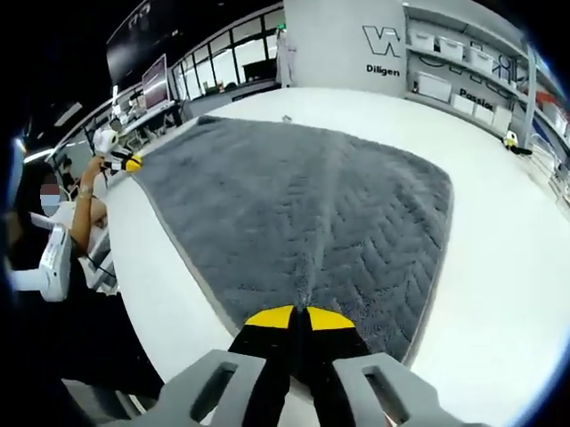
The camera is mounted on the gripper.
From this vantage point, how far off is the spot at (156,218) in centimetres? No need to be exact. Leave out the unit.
21
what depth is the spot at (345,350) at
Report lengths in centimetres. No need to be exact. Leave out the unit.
6
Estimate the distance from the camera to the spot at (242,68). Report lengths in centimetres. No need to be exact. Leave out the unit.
316
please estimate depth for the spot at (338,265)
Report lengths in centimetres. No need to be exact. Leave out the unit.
14
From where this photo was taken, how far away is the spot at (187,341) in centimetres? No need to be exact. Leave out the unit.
11
